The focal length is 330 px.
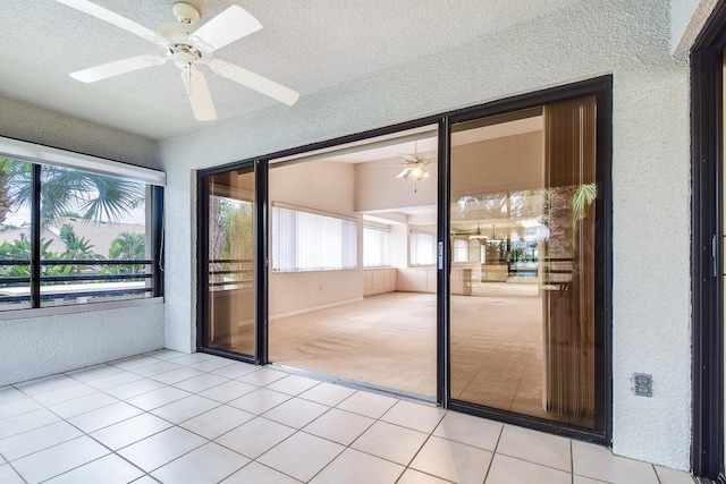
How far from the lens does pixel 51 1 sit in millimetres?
1839

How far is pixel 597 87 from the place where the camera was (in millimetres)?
1937

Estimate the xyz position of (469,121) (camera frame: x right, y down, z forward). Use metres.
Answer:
(0.78, -0.88, 2.39)

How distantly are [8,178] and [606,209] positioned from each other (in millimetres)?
4824

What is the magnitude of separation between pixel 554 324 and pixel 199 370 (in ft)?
10.5

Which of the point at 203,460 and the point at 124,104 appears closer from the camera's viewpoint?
the point at 203,460

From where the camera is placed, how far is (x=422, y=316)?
235 inches

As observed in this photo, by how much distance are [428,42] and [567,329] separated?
2.14 m

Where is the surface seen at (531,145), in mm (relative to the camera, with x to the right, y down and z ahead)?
(1159, -663, 2238)

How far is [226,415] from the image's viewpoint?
2.32 m

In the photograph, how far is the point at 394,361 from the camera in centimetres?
347

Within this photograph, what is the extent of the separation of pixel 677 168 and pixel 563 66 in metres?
0.85

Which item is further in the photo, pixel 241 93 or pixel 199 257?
pixel 199 257

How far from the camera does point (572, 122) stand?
6.83 ft

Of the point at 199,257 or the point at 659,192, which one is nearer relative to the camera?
the point at 659,192

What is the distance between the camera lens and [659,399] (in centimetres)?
173

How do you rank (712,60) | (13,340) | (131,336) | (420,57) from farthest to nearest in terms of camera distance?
(131,336)
(13,340)
(420,57)
(712,60)

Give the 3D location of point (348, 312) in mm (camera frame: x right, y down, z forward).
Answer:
(-283, 1403, 6492)

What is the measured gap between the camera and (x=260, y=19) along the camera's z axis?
2.04 m

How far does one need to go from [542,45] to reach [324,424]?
2813 millimetres

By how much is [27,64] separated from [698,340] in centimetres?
466

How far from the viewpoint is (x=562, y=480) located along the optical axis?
1625 millimetres

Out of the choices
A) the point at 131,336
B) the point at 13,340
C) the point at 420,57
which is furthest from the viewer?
the point at 131,336
